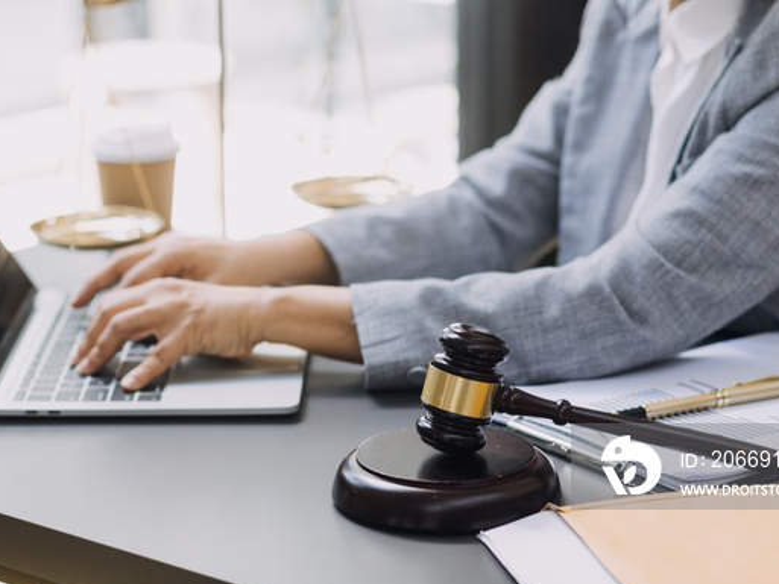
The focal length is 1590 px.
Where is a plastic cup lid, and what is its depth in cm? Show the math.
Pixel: (135, 144)
Edge pixels: (91, 147), (175, 141)
Span in pixels = √((175 - 91)² + (147 - 141)²) = 84 px
True span ≈ 7.8 cm
Depth = focal length · true span / span in pixels = 1590 · 7.8 / 84 = 147.6 cm
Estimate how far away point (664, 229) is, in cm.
114.1
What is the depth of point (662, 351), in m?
1.135
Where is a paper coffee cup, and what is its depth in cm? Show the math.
Pixel: (137, 167)
Edge pixels: (119, 128), (166, 226)
Span in pixels = √((166 - 119)² + (226 - 128)²) = 109 px
True span ≈ 10.2 cm
Depth = focal length · true span / span in pixels = 1590 · 10.2 / 109 = 148.8 cm
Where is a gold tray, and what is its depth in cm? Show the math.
Pixel: (100, 228)
Edge pixels: (32, 231), (164, 223)
Span in pixels = √((164 - 32)² + (231 - 223)²) = 132 px
True span ≈ 11.4 cm
Depth = focal length · true span / span in pixels = 1590 · 11.4 / 132 = 137.3 cm
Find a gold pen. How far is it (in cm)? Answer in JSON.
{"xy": [717, 398], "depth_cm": 106.1}
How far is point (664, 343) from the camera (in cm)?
113.1
